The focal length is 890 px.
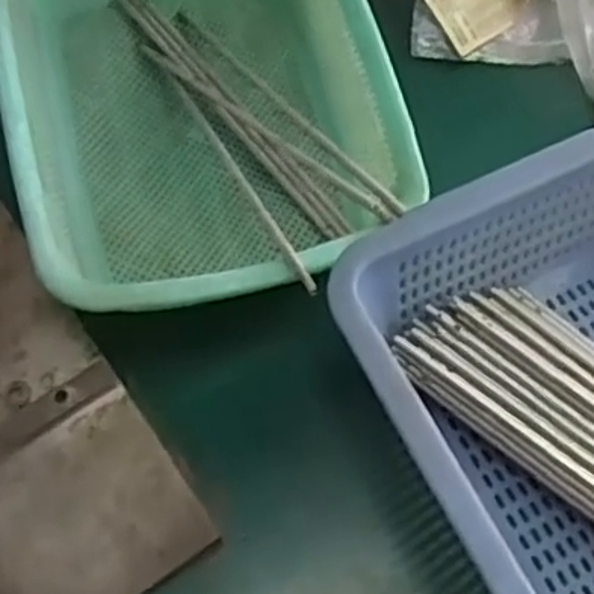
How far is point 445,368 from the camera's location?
0.479 m

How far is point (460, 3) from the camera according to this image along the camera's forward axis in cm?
58.7

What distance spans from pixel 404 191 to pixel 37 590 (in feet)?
0.916

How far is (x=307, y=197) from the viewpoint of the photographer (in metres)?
0.549

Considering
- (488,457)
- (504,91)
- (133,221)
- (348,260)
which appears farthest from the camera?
(504,91)

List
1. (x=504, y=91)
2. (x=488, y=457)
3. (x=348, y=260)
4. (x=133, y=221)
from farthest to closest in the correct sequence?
(x=504, y=91) → (x=133, y=221) → (x=488, y=457) → (x=348, y=260)

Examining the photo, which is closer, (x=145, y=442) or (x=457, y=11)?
(x=145, y=442)

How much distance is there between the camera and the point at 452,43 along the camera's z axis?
589mm

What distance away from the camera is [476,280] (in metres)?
0.507

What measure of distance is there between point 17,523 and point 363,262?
0.219m

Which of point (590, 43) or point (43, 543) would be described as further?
point (590, 43)

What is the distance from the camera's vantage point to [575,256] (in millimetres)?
535

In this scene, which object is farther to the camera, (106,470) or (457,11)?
(457,11)

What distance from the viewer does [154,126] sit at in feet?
1.905

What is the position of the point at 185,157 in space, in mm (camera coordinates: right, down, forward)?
(-72, -89, 573)

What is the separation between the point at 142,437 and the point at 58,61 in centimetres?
25.9

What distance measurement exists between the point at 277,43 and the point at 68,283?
0.238m

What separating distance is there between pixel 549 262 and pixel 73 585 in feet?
1.043

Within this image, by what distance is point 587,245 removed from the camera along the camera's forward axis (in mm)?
534

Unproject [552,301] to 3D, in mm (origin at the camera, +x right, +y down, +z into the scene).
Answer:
(150, 3, 524)

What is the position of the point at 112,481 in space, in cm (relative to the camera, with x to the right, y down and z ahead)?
(-9.6, 9.6, 46.9)

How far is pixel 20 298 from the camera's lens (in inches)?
19.88

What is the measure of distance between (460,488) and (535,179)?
17.7cm
